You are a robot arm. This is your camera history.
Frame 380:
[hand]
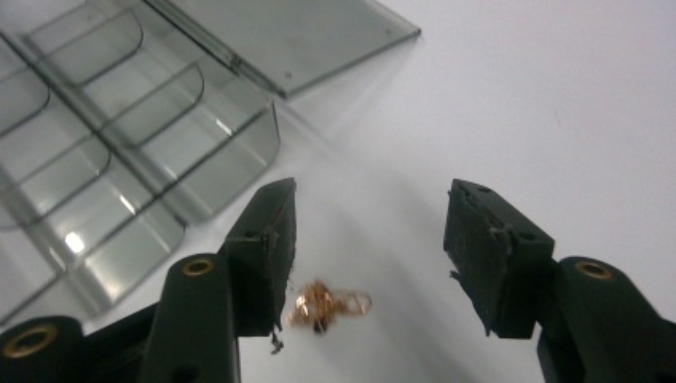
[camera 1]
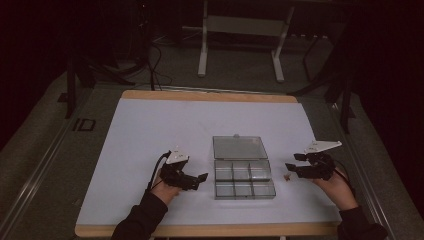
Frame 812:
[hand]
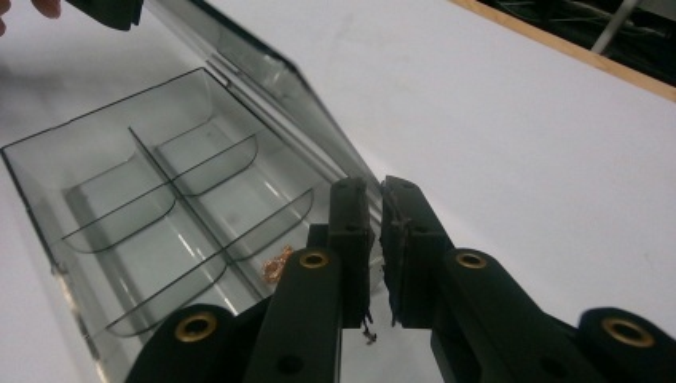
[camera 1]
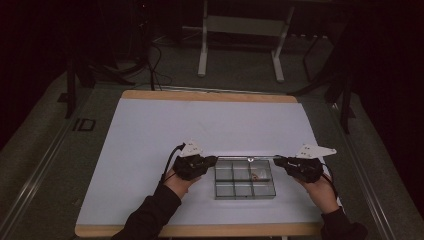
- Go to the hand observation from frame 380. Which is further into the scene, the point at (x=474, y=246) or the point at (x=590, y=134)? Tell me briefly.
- The farther one is the point at (x=590, y=134).
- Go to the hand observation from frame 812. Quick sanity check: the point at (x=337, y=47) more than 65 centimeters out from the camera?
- no
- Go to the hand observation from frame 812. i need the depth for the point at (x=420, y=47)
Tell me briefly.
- Close to 34.7 centimeters.
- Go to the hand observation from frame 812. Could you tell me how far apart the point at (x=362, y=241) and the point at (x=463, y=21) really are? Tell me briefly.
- ~38.8 centimeters
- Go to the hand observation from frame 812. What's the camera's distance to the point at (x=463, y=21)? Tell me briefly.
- 38.3 centimeters from the camera.
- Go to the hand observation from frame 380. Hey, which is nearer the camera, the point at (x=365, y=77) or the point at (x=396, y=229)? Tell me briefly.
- The point at (x=396, y=229).
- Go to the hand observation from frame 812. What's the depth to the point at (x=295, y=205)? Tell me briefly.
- I'd say 20.0 centimeters.
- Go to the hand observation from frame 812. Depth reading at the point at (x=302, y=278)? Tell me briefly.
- The point at (x=302, y=278) sits about 6.8 centimeters away.
